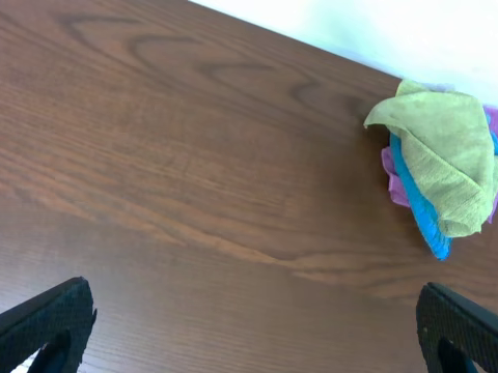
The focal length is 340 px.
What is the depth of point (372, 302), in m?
0.445
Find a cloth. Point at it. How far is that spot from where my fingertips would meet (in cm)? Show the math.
Where the fingertips would meet: at (250, 308), depth ≈ 9.5 cm
Cloth: at (435, 119), depth ≈ 47.2 cm
Ahead = object depth - fingertip depth = 47.2 - 9.5 = 37.7 cm
Right of the fingertips ≈ 26.0 cm
Down from the fingertips ≈ -12.7 cm
Distance = √(ahead² + right² + down²) = √(37.7² + 26.0² + (-12.7)²) = 47.5 cm
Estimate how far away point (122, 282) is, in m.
0.389
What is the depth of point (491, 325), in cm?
6.8
